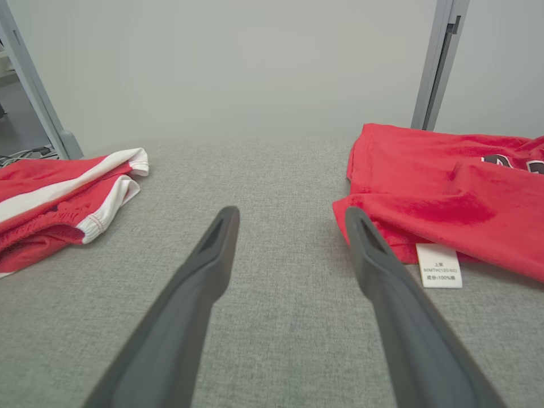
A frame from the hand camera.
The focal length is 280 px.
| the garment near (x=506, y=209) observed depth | 205 mm |
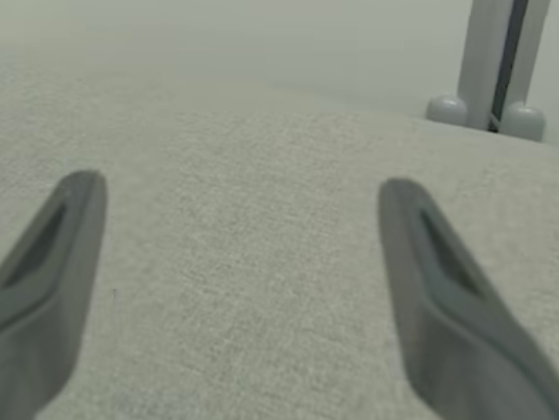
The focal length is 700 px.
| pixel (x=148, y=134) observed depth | 375 mm |
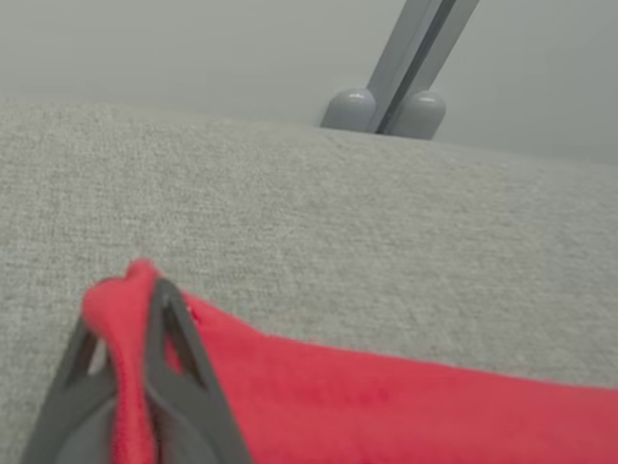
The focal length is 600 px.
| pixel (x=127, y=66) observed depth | 469 mm |
